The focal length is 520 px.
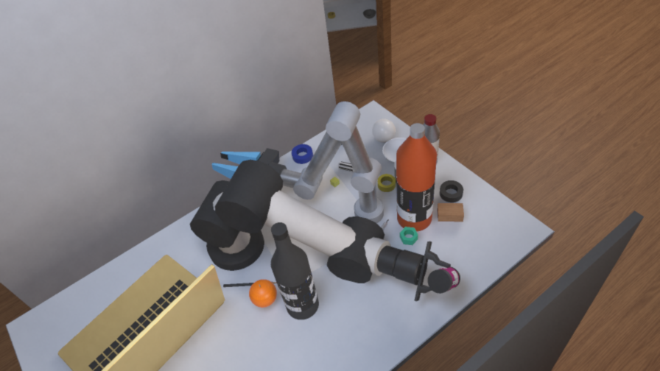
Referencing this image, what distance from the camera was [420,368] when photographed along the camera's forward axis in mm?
1733

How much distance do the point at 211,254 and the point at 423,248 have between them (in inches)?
20.23

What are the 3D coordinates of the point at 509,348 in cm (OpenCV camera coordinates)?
(32.3, 29.4, 93.2)

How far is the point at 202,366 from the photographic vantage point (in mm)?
1114

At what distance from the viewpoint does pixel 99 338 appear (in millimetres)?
1170

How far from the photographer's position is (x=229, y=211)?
41.71 inches

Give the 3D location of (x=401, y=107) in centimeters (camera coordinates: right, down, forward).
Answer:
(35.6, -38.5, 256.5)

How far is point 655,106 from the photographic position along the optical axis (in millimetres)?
2390

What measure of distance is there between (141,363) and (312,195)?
543 millimetres

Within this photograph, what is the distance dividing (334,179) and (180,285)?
477 mm

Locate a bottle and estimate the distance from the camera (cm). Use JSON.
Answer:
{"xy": [415, 179], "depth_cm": 113.0}

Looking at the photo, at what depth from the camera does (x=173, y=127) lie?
1.488 metres

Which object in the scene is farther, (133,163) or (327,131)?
(133,163)

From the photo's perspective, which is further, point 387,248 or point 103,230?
point 103,230

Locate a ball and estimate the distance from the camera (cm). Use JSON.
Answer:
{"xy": [383, 130], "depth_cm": 143.8}

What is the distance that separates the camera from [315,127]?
1.876 m

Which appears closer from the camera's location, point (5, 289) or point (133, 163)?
point (133, 163)

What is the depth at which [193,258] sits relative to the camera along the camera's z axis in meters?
1.299

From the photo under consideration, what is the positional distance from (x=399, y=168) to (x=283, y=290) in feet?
1.189
